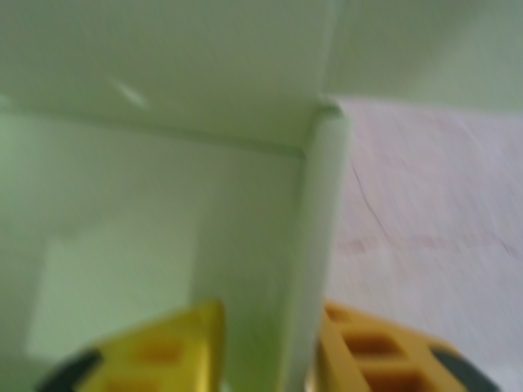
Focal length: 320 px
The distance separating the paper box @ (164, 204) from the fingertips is 5 cm.
